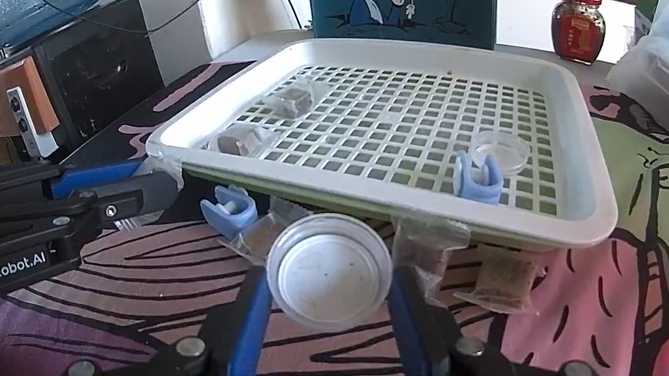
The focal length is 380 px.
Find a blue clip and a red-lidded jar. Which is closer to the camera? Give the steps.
Blue clip: pixel (234, 213), depth ≈ 22.4 cm
Red-lidded jar: pixel (577, 18), depth ≈ 38.6 cm
Depths: 22.4 < 38.6
Closer to the camera: blue clip
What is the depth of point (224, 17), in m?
0.571
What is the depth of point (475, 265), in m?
0.183
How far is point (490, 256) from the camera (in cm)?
16.5
